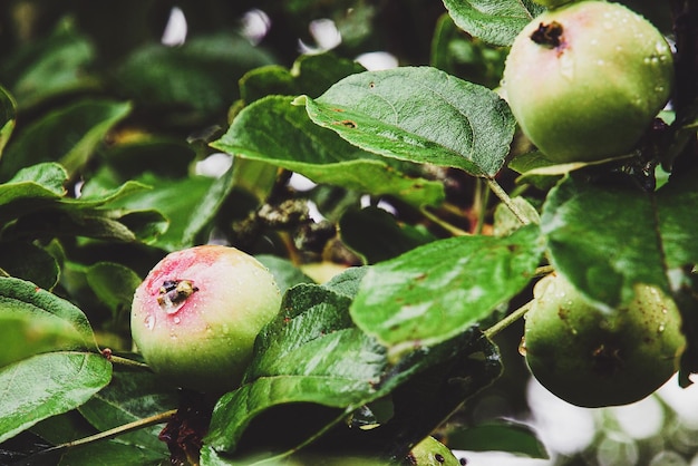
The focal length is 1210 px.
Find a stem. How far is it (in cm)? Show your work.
Pixel: (117, 430)
Endpoints: (41, 452), (176, 411)
Size in pixels = √((176 - 41)² + (452 - 411)²) = 141 px
Actual size ≈ 4.7 cm
Depth = focal length · actual size / size in pixels = 1210 · 4.7 / 141 = 40.3 cm
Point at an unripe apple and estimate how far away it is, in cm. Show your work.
Pixel: (601, 345)
Endpoints: (524, 337), (679, 351)
Size in pixels = √((679 - 524)² + (351 - 337)²) = 156 px
Actual size ≈ 4.8 cm
Depth = focal length · actual size / size in pixels = 1210 · 4.8 / 156 = 37.2 cm
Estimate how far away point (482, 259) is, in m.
0.342
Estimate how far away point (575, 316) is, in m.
0.369
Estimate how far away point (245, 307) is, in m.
0.398
